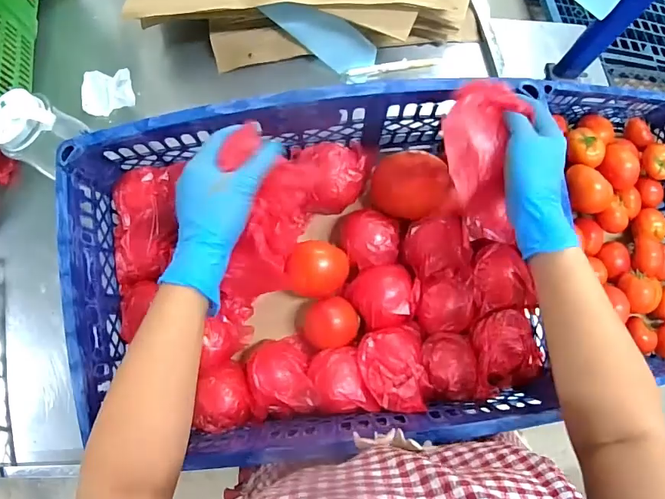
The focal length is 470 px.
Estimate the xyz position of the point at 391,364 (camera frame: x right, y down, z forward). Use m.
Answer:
(0.062, 0.118, 0.480)

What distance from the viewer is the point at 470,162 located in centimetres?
40.2

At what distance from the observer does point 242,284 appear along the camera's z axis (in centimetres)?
44.1

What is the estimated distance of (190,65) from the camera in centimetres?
69.8

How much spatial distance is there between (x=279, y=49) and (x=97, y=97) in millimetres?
265

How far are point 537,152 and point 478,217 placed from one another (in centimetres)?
14.5

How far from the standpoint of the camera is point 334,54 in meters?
0.603

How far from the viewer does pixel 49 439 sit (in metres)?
0.570

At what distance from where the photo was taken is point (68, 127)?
0.510m

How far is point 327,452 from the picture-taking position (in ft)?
1.229

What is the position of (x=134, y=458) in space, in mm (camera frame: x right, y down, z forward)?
(-141, 143, 289)

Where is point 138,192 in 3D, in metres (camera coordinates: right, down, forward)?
(-0.220, -0.071, 0.509)

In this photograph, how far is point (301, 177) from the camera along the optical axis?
0.399 metres

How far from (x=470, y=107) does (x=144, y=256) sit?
1.228 feet

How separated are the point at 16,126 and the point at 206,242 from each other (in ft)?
0.910

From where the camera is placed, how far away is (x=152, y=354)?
0.335 meters

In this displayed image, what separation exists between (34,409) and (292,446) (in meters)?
0.451
